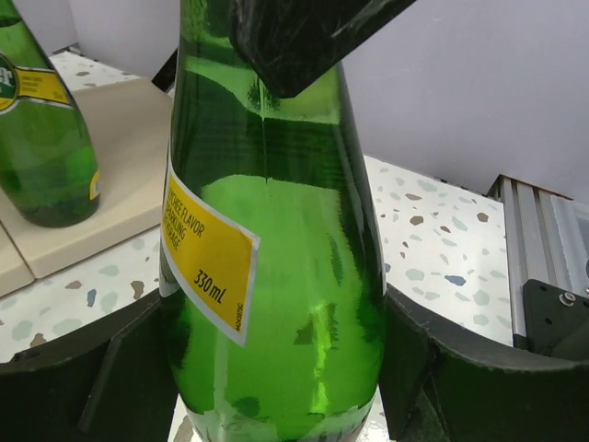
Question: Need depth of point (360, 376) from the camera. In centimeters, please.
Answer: 9.6 centimeters

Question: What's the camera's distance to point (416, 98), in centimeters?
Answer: 48.1 centimeters

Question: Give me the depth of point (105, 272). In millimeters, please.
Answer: 299 millimeters

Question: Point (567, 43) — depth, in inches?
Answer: 15.4 inches

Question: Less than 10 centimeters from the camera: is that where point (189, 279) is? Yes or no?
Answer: yes

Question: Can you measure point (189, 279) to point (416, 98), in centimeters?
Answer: 47.6 centimeters

